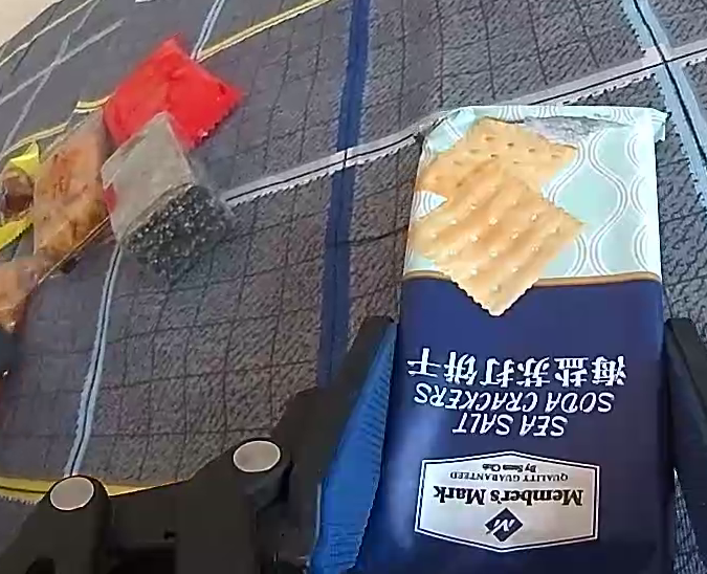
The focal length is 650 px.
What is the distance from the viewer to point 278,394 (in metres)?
0.170

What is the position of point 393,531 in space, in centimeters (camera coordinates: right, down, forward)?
(0.5, 4.2, 10.4)

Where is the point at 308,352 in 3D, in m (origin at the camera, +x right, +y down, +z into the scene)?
(-0.012, 0.017, 0.172)

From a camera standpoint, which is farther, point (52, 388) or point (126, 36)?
point (126, 36)

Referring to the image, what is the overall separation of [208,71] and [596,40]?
18.9 cm

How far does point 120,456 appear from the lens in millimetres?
191

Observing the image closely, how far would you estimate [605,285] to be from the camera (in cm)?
11.0

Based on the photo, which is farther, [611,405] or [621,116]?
[621,116]

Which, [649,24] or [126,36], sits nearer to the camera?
[649,24]

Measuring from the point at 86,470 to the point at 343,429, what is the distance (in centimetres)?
14.3

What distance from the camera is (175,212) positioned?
201mm

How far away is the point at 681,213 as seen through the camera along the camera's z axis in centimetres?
13.3

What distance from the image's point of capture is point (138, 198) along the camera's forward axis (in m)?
0.208

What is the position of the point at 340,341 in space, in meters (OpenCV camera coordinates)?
(-0.004, 0.014, 0.167)

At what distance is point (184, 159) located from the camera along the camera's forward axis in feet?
0.679

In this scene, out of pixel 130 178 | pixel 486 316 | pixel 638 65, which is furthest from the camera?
pixel 130 178

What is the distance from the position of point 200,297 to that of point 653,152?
0.478 ft

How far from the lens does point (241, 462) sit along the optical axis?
8.5 cm

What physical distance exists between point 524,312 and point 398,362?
0.025m

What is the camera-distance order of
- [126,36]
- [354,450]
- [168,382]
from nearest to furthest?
1. [354,450]
2. [168,382]
3. [126,36]

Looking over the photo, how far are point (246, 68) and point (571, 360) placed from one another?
21.8 cm

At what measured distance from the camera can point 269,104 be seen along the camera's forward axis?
247 mm
